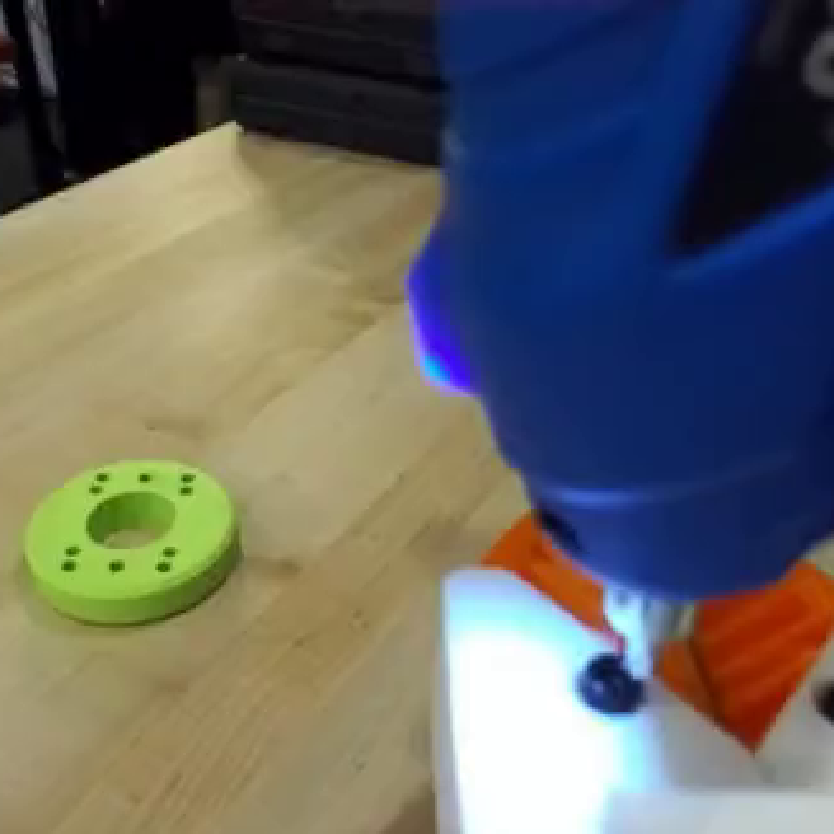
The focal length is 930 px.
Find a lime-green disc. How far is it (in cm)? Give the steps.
Location: (136, 532)
Endpoints: (26, 555), (235, 529)
Size in the image = sqrt((235 - 26)^2 + (555 - 529)^2) = 211 px
Actual size: about 8.6 cm
Distance = focal length * actual size / size in the image = 930 * 8.6 / 211 = 37.9 cm
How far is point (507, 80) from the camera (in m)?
0.091
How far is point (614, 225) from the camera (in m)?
0.088
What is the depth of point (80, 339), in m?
0.557
